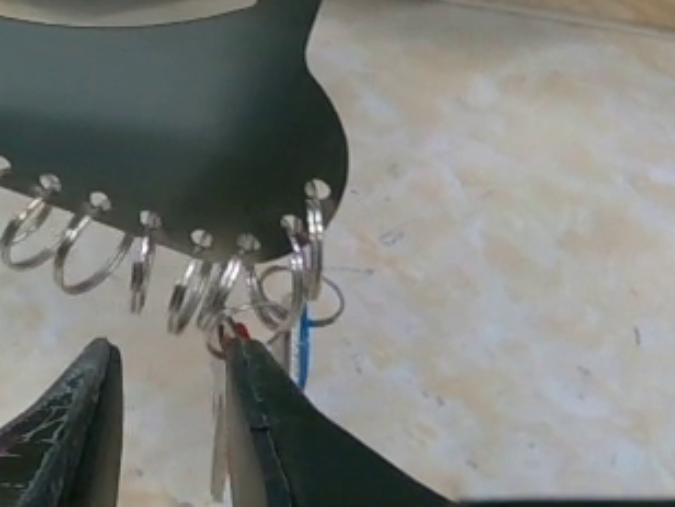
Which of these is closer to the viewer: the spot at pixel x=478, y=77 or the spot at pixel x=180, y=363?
the spot at pixel x=180, y=363
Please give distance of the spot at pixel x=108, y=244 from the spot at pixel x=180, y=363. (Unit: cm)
5.1 cm
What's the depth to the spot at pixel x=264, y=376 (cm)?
12.3 cm
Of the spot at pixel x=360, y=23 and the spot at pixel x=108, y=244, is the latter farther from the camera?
nope
